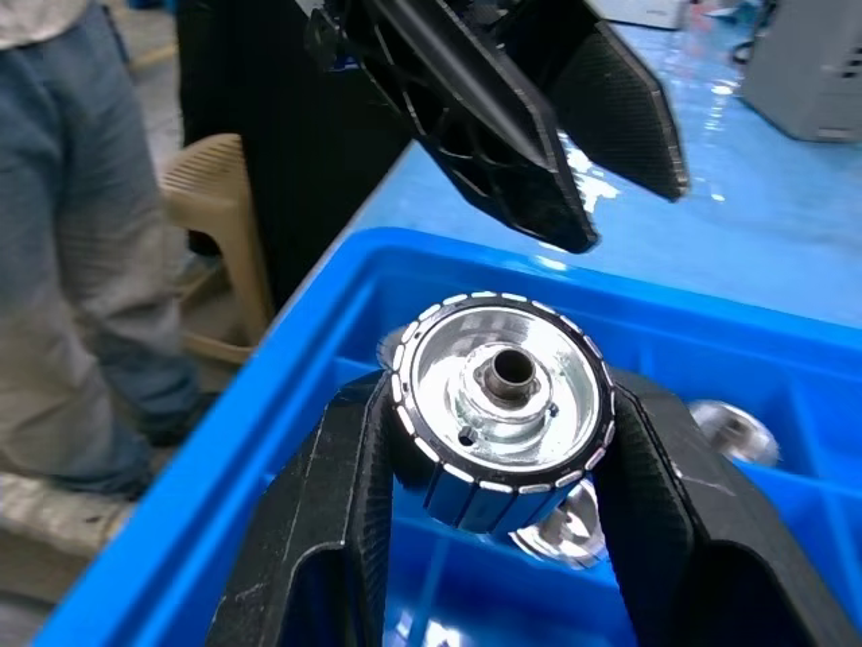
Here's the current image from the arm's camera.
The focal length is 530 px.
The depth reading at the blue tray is 0.187 m.
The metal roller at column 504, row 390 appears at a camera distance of 0.080 m.
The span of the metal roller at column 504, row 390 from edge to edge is 0.034 m.
